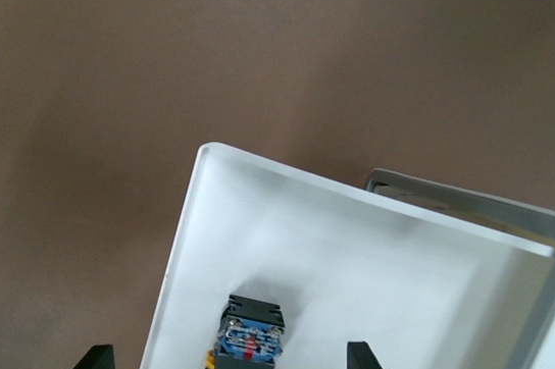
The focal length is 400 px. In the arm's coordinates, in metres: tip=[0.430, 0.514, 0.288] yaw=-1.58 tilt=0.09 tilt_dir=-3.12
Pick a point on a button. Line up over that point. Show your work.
Button: at (247, 353)
Spot straight below the gripper: (238, 275)
Offset right in the picture ≈ 0.005 m
Offset up in the picture ≈ -0.034 m
Picture right, in the arm's axes = (cos(yaw), sin(yaw)) = (cos(-1.58), sin(-1.58)) = (-0.009, -1.000)
Picture up, in the arm's axes = (-sin(yaw), cos(yaw)) = (1.000, -0.009)
Move = offset right × picture right + offset up × picture up = 0.005 × (-0.009, -1.000) + (-0.034) × (1.000, -0.009) = (-0.034, -0.005) m
Target = tip + move = (0.430, 0.514) + (-0.034, -0.005) = (0.396, 0.509) m
Length of the move = √((-0.034)² + (-0.005)²) = 0.034 m
Already lined up (within 0.02 m)? 0.034 ≥ 0.02, so no
